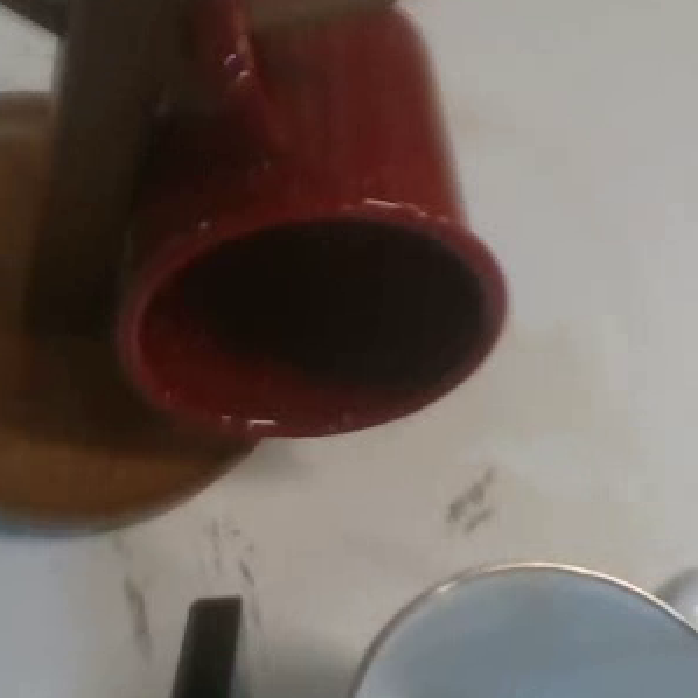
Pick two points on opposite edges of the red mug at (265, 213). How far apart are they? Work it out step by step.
True span: about 8.4 cm
Edge pixels: (141, 193), (487, 249)
Apparent span = sqrt((487 - 141)^2 + (249 - 193)^2) = 351 px
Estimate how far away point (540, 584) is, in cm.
32.5
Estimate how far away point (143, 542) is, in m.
0.399
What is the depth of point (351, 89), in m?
0.341
